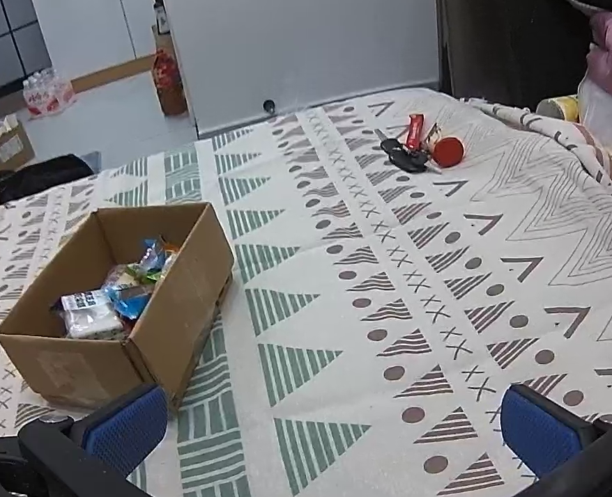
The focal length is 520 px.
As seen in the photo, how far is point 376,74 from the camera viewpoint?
1.840 meters

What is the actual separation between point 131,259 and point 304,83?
1390mm

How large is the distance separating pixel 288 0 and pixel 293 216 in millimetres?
1268

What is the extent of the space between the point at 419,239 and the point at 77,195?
560 mm

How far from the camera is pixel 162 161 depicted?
0.823m

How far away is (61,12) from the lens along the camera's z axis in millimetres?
2431

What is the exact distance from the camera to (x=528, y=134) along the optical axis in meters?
0.628

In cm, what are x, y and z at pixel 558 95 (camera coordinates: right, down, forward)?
(42.2, -26.1, 77.6)

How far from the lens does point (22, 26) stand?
281.7 cm

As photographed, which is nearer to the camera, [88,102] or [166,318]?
[166,318]

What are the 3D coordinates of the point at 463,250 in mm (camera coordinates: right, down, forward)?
(166, 1, 531)

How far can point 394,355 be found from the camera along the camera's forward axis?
440 millimetres

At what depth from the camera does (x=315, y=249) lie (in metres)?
0.582

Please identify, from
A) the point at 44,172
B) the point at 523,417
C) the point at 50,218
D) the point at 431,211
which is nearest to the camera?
the point at 523,417

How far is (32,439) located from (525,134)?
2.207 feet

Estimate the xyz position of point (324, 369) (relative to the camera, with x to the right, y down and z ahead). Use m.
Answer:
(0.016, 0.104, 0.443)

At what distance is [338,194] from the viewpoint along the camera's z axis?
2.159ft

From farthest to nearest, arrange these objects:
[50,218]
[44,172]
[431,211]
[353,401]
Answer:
[44,172]
[50,218]
[431,211]
[353,401]

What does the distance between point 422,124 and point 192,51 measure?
1192mm

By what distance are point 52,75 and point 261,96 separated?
1.494m

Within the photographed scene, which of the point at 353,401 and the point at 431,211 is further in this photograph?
the point at 431,211

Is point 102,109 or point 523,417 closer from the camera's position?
point 523,417

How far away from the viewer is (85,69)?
8.753 feet
